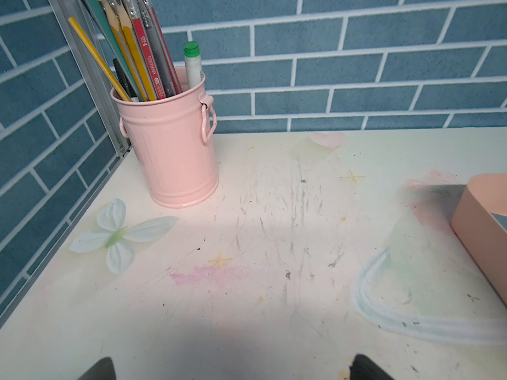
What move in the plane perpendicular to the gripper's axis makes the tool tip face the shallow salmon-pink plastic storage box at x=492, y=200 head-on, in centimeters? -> right by 25.6 cm, up by 0.2 cm
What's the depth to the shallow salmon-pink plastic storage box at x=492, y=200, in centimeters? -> 23.4 cm
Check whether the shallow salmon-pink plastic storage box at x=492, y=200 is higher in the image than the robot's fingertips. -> yes
